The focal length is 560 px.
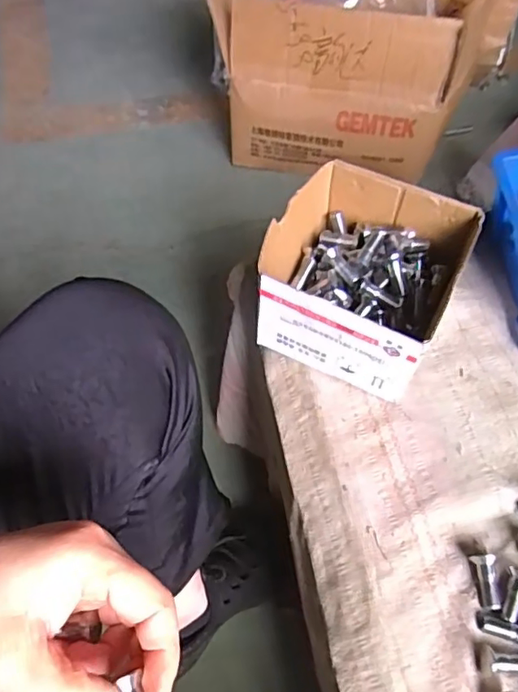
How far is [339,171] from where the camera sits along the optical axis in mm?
493

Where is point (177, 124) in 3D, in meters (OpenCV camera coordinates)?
(-0.167, -0.447, 1.227)

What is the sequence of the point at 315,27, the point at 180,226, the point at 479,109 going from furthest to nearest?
the point at 479,109, the point at 180,226, the point at 315,27

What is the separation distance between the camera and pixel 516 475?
41.6 cm

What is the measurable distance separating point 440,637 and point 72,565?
0.855 ft

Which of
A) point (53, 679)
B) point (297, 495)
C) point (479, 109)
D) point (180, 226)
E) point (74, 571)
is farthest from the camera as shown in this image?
point (479, 109)

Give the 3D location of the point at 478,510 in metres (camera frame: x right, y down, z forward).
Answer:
(0.161, 0.121, 0.402)

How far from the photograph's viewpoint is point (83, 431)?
1.136ft

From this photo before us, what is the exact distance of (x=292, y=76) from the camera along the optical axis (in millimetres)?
968

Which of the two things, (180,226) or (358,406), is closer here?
(358,406)

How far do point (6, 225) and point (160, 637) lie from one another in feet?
3.25

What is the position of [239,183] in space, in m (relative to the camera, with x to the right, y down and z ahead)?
(-0.036, -0.296, 1.100)

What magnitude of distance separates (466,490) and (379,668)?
0.471 ft

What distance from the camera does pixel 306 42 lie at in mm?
925

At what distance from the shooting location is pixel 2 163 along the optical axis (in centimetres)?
114.8

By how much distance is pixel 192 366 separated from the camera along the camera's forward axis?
405 mm

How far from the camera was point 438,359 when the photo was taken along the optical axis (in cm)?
48.0

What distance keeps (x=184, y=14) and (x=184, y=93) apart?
30.3cm

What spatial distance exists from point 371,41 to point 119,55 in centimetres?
74.1

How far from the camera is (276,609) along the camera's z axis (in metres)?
0.64

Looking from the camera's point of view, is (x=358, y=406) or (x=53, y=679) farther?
(x=358, y=406)

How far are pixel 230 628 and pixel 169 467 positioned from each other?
335mm

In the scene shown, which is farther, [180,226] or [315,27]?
[180,226]
